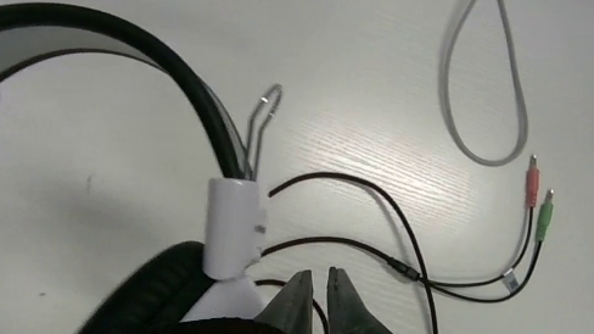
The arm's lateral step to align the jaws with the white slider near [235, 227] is 2.9 cm left.
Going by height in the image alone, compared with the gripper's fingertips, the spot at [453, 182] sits higher.
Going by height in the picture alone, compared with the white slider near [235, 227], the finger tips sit lower.
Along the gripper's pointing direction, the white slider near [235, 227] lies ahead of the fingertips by 2.3 cm.
